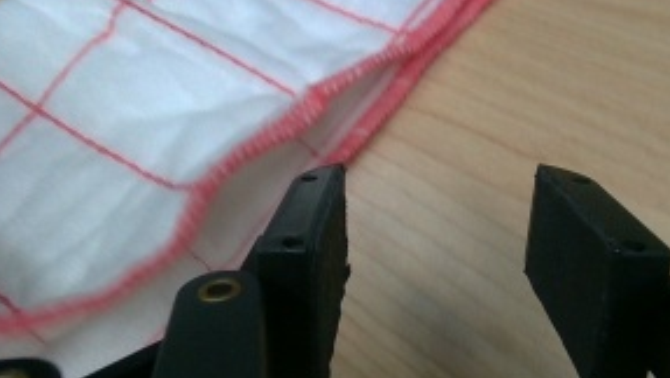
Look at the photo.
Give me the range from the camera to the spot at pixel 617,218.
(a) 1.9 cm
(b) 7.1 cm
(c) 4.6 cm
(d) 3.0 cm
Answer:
(b)
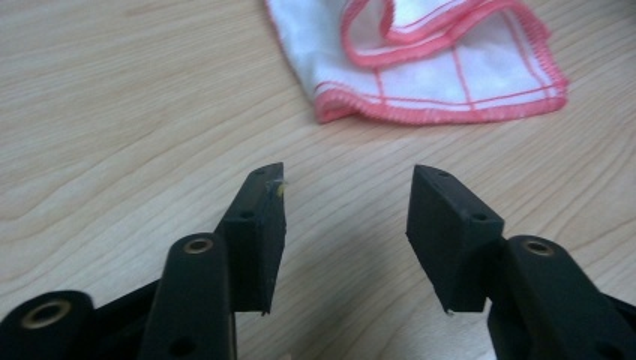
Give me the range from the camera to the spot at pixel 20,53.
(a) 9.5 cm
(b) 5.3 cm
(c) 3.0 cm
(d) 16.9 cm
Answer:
(d)
